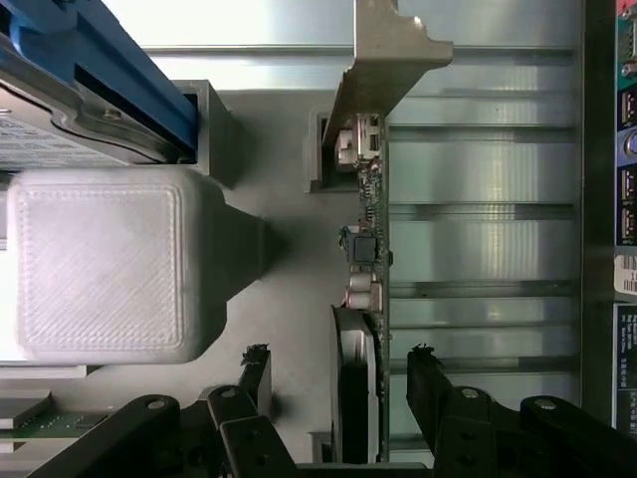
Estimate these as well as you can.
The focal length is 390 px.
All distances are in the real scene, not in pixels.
Question: how far point column 169, row 421 from point column 619, row 217
Answer: 204 millimeters

Question: how far point column 290, row 168 from point column 387, row 242
Answer: 92 millimeters

Question: how far point column 536, row 301 from point column 317, row 123
Answer: 145 millimeters

